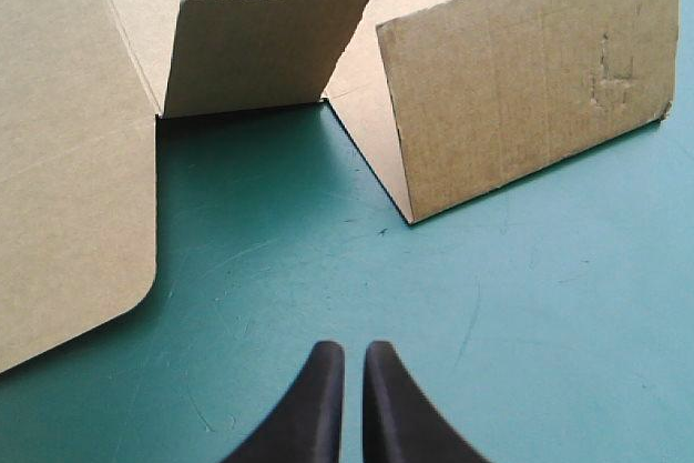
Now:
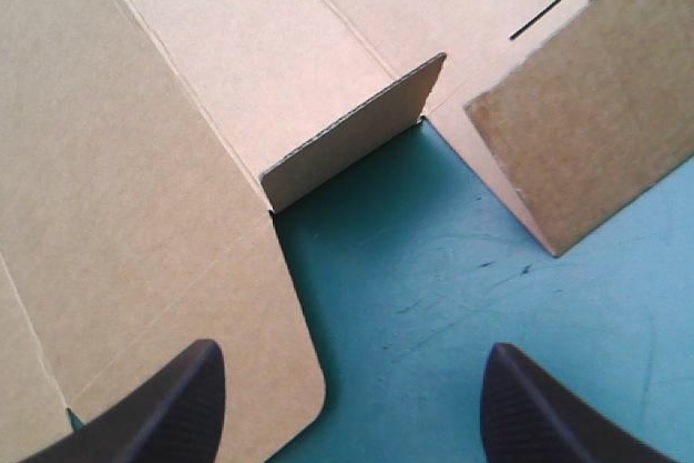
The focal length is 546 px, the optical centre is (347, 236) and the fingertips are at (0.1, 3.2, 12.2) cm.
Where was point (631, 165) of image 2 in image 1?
[487, 156]
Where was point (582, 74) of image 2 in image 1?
[469, 45]
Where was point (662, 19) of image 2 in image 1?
[532, 31]
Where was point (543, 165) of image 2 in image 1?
[424, 115]
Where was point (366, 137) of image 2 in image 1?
[278, 64]
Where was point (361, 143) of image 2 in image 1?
[271, 72]
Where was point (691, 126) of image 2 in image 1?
[536, 142]
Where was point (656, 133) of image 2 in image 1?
[511, 134]
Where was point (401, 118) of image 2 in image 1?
[310, 73]
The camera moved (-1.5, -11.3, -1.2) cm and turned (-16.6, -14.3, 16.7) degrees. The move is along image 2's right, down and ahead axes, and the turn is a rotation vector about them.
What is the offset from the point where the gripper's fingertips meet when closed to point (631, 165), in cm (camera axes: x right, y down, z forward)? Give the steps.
Same point in image 1: (487, 156)
Lens distortion: small
Corrected for the turn = (487, 156) rotated by (16.6, 14.3, -16.7) degrees = (607, -104)
Disparity in y = -104 − 165 = -269 px
Pixels from centre = -104 − 236 = -340 px
Depth = (focal length × move down − pixels from centre × move ahead) ÷ disparity = (546 × (-11.3) − (-340) × (-1.2)) ÷ (-269) = (-6169.8 − 408) ÷ (-269) = -6577.8 ÷ (-269) = 24.5 cm
Right of the camera ≈ 12.6 cm
Down from the camera ≈ -3.1 cm
Offset = (right, down, depth) − fingertips = (12.6, -3.1, 24.5) − (0.1, 3.2, 12.2) = (12.5, -6.3, 12.3) cm
If I closed now, would that point be between the fingertips? no
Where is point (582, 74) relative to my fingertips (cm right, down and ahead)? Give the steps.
Same point in image 1: (469, 45)
Lens distortion: small
Corrected for the turn = (469, 45) rotated by (16.6, 14.3, -16.7) degrees = (554, -247)
Disparity in y = -247 − 74 = -321 px
Pixels from centre = -247 − 236 = -483 px
Depth = (focal length × move down − pixels from centre × move ahead) ÷ disparity = (546 × (-11.3) − (-483) × (-1.2)) ÷ (-321) = (-6169.8 − 579.6) ÷ (-321) = -6749.4 ÷ (-321) = 21.0 cm
Right of the camera = (x − centre x) × depth ÷ focal length = (582 − 347) × 21.0 ÷ 546 = 9.0 cm
Down from the camera = (y − centre y) × depth ÷ focal length = (74 − 236) × 21.0 ÷ 546 = -6.2 cm
Offset = (right, down, depth) − fingertips = (9.0, -6.2, 21.0) − (0.1, 3.2, 12.2) = (8.9, -9.4, 8.8) cm
If I closed now, would that point be between the fingertips? no
